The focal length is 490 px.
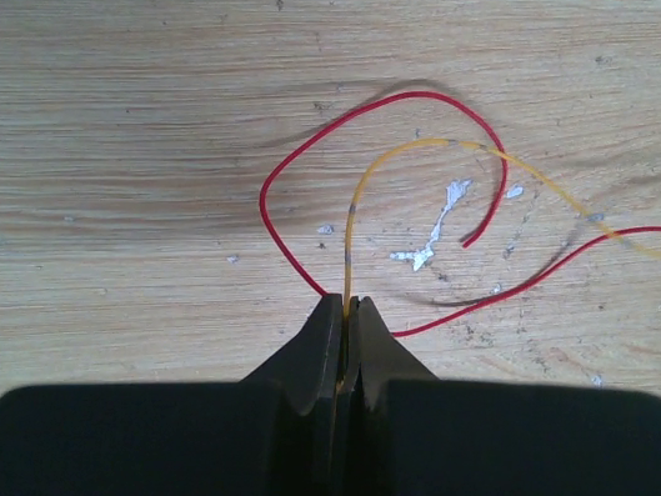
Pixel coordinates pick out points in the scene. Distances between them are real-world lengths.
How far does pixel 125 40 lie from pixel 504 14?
125 mm

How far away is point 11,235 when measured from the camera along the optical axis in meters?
0.167

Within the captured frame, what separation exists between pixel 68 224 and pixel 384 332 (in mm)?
122

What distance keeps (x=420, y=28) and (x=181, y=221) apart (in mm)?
105

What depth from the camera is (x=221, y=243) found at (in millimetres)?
178

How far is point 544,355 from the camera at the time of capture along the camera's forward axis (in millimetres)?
216

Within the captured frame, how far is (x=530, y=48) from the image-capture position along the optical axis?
170 millimetres

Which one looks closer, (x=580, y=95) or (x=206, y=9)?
(x=206, y=9)

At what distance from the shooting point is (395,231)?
0.186 meters

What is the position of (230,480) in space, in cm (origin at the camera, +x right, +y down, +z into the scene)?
(-0.6, 1.5, 3.1)

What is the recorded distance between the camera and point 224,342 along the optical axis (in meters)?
0.192

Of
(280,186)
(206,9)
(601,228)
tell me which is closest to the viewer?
(206,9)

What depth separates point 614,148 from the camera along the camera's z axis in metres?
0.187

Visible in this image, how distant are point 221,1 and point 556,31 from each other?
0.377 ft

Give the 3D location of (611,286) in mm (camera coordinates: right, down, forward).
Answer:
(123, 17, 209)

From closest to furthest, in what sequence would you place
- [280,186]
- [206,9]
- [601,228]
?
[206,9], [280,186], [601,228]

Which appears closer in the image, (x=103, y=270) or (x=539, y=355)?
(x=103, y=270)

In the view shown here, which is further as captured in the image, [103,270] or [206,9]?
[103,270]

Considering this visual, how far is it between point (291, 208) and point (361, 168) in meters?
0.029

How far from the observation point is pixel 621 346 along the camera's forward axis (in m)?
0.221

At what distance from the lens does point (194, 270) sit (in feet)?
0.592

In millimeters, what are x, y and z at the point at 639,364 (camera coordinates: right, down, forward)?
(147, 55, 226)

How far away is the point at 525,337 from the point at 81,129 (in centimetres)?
19.0
